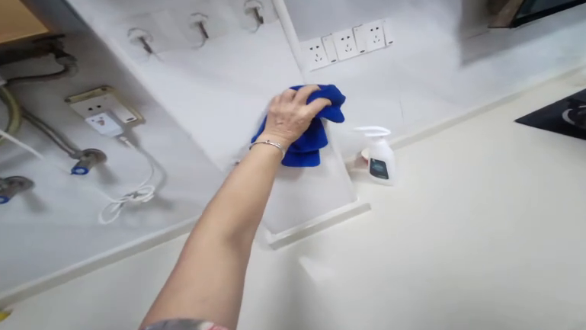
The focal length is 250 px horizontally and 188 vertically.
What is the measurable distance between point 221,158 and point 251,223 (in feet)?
0.66

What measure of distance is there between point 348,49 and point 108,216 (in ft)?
2.67

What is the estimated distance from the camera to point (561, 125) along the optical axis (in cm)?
84.8

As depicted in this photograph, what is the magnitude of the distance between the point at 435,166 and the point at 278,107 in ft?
1.90

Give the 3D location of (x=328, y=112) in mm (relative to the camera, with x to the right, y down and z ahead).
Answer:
(65, -124, 434)

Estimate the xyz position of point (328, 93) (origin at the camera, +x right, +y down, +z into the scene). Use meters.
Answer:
(0.061, -0.161, 0.406)

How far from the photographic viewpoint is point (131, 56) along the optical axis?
0.980ft

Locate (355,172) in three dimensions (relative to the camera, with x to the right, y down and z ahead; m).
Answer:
(0.211, 0.028, 0.869)

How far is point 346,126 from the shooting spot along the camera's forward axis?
0.74 metres

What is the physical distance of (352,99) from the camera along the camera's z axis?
0.68 meters

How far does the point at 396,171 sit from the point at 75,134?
0.81 meters

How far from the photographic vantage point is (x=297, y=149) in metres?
0.47

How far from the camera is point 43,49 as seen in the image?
327 mm

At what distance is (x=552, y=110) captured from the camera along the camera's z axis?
0.83 m

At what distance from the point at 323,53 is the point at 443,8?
37.2 centimetres

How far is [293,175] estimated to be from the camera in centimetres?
58.4

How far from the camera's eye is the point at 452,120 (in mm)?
858
